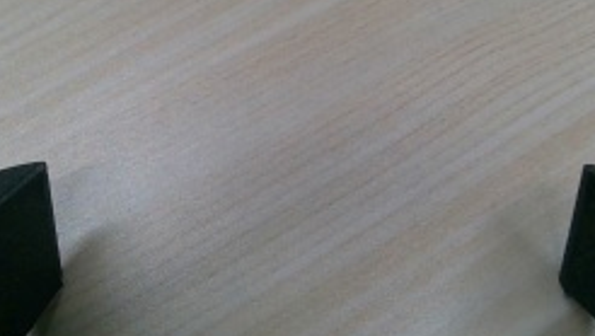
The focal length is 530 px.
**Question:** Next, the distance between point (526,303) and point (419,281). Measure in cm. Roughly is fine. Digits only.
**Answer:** 3

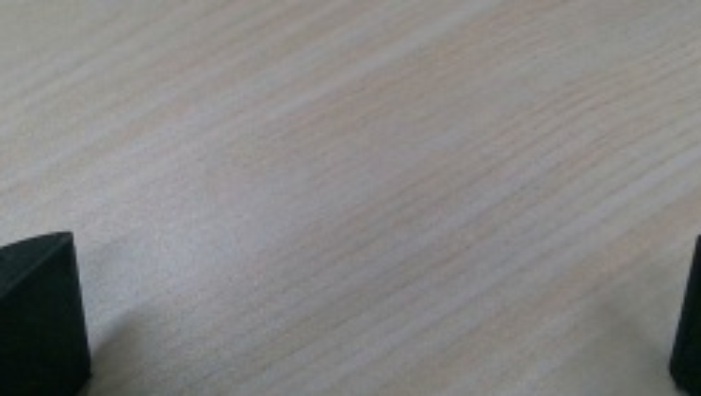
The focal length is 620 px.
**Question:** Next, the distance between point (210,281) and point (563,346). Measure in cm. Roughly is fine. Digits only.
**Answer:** 8

